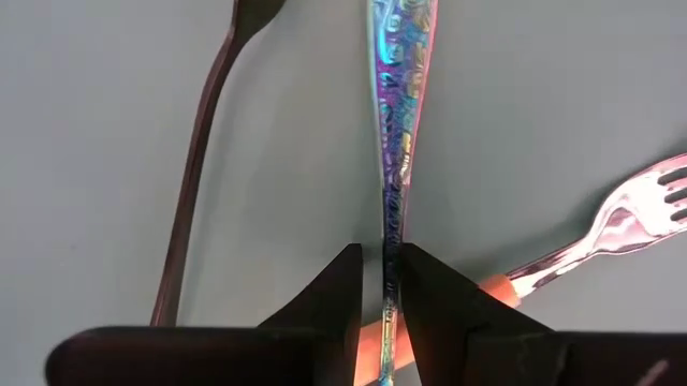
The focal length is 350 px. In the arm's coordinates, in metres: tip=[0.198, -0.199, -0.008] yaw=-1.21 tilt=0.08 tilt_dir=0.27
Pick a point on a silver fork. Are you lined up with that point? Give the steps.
Silver fork: at (640, 218)
Going straight down, the gripper lands at: (378, 257)
Gap right in the image: about 0.073 m
Gap up in the image: about 0.015 m
Image right, in the arm's axes = (cos(yaw), sin(yaw)) = (cos(-1.21), sin(-1.21)) = (0.353, -0.936)
Image up, in the arm's axes = (-sin(yaw), cos(yaw)) = (0.936, 0.353)
Move = gap right * image right + gap up * image up = 0.073 * (0.353, -0.936) + 0.015 * (0.936, 0.353) = (0.040, -0.063) m
New position = tip + move = (0.198, -0.199) + (0.040, -0.063) = (0.238, -0.262) m
Length of the move = sqrt(0.040^2 + (-0.063)^2) = 0.075 m
Lined up (within 0.02 m)? 0.075 >= 0.02, so no
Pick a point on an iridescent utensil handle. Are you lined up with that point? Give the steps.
Iridescent utensil handle: at (402, 20)
Going straight down, the gripper lands at: (378, 257)
Gap right in the image: about 0.004 m
Gap up in the image: about 0.067 m
Image right, in the arm's axes = (cos(yaw), sin(yaw)) = (cos(-1.21), sin(-1.21)) = (0.353, -0.936)
Image up, in the arm's axes = (-sin(yaw), cos(yaw)) = (0.936, 0.353)
Move = gap right * image right + gap up * image up = 0.004 * (0.353, -0.936) + 0.067 * (0.936, 0.353) = (0.064, 0.020) m
New position = tip + move = (0.198, -0.199) + (0.064, 0.020) = (0.262, -0.179) m
Length of the move = sqrt(0.064^2 + 0.020^2) = 0.067 m
Lined up (within 0.02 m)? 0.067 >= 0.02, so no
